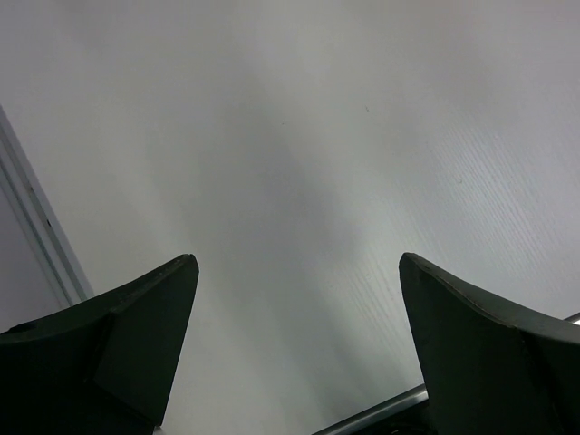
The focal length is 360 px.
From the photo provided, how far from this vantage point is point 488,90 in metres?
0.345

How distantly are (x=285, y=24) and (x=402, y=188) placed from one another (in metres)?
0.206

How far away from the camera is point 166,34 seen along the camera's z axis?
0.371 m

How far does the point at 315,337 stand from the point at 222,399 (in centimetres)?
12.2

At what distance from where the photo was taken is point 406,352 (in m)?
0.358

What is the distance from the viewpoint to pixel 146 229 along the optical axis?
0.378m

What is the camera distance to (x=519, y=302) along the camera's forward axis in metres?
0.347

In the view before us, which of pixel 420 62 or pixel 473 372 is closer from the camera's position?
pixel 473 372

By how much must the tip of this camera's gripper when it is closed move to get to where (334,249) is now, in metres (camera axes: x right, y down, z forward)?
(0.040, 0.013, 0.212)

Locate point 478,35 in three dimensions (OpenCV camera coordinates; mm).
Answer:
(181, -179, 345)

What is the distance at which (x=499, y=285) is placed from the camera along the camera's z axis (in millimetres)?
348

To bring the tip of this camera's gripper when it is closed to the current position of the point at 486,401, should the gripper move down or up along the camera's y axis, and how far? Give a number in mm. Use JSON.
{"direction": "down", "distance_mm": 23}

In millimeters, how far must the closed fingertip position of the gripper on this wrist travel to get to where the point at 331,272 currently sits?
219

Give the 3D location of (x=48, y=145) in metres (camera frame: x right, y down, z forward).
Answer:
(-0.271, -0.080, 0.385)

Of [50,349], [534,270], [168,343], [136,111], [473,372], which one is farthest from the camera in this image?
[136,111]

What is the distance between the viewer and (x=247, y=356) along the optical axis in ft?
1.219

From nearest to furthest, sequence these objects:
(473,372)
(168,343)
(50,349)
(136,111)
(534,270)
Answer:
1. (50,349)
2. (473,372)
3. (168,343)
4. (534,270)
5. (136,111)

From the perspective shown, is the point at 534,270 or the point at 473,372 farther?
the point at 534,270

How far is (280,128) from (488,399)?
31.9 cm

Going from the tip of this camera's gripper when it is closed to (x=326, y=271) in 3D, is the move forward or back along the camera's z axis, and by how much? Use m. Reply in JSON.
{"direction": "forward", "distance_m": 0.213}

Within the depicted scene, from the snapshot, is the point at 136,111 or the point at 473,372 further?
the point at 136,111

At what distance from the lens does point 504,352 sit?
72 millimetres

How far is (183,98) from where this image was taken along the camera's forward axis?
371mm

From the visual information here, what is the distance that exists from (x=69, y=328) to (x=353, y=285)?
1.017 ft

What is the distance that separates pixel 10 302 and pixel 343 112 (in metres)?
0.401

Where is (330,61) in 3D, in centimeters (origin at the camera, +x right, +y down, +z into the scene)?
(3.6, -15.9, 35.7)

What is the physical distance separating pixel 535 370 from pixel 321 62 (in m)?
0.349
